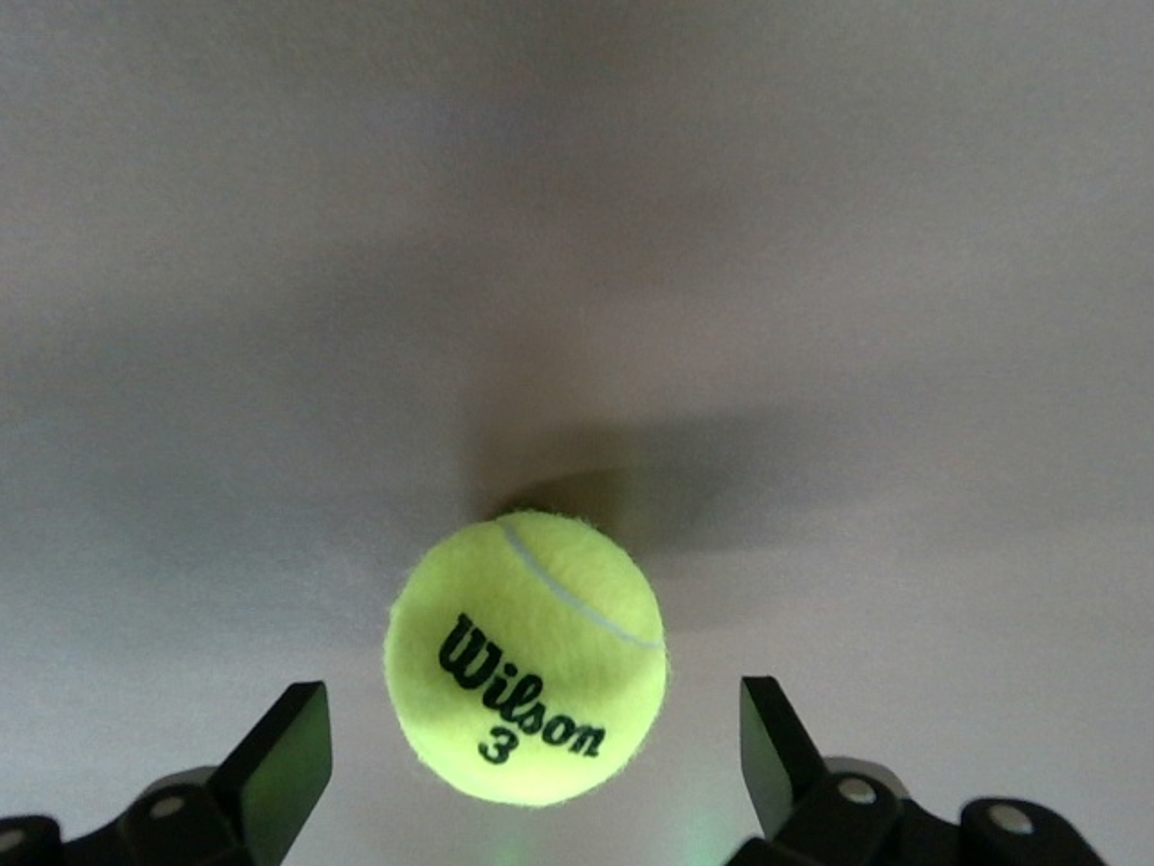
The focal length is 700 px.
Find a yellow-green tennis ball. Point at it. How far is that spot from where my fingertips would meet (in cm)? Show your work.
Where the fingertips would meet: at (535, 690), depth ≈ 16.4 cm
Yellow-green tennis ball: at (527, 668), depth ≈ 14.1 cm
Ahead = object depth - fingertip depth = 14.1 - 16.4 = -2.3 cm
Right of the fingertips ≈ 0.0 cm
Down from the fingertips ≈ -1.3 cm
Distance = √(ahead² + right² + down²) = √((-2.3)² + 0.0² + (-1.3)²) = 2.6 cm
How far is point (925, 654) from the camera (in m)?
0.220
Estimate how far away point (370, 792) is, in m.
0.301
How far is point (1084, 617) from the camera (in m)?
0.205
